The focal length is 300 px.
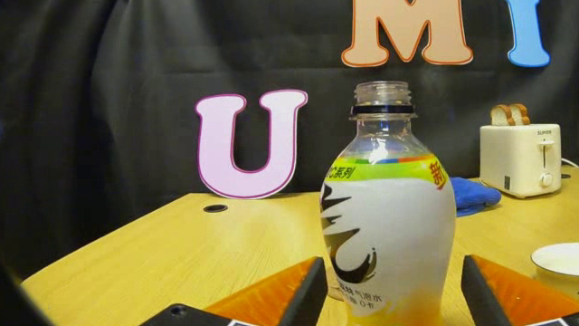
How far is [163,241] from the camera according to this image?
438mm

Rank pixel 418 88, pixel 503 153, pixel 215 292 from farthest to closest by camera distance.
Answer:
pixel 418 88
pixel 503 153
pixel 215 292

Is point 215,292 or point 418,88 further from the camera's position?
point 418,88

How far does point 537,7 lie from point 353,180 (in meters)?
0.929

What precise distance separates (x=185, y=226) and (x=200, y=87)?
15.90 inches

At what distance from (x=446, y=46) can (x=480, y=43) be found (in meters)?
0.110

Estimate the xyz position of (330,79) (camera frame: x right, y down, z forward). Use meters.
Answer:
(0.089, -0.220, 0.644)

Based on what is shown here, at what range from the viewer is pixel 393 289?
118mm

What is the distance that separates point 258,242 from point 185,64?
1.828ft

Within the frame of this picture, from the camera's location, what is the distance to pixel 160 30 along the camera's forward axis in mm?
694

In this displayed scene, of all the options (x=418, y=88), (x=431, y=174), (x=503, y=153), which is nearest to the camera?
(x=431, y=174)

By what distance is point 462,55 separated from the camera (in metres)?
0.563

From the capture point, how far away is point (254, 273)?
324 mm

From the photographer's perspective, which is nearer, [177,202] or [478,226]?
[478,226]

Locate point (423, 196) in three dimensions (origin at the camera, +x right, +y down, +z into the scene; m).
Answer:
(0.056, 0.018, 0.113)

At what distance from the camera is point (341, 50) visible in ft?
2.046

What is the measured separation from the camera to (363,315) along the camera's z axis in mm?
133

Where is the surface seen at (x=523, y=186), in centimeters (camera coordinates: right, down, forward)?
(40.4, 5.9, 38.7)

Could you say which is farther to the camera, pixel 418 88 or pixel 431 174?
pixel 418 88

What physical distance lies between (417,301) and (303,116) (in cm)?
59.6

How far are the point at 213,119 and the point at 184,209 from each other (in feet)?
0.856

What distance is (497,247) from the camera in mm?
266

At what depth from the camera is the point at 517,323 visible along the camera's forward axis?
0.062m
